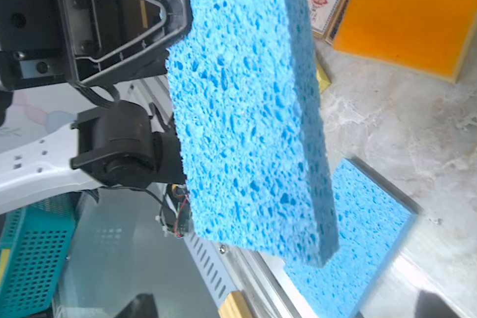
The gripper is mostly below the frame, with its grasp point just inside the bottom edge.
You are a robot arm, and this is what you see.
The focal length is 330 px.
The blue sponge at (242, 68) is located 3.3in from the end effector's fingertips.
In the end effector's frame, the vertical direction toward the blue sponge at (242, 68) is up.
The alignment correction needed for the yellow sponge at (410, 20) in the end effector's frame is 4.2in right and 1.4in up.
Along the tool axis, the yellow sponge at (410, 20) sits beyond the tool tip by 8.5in.
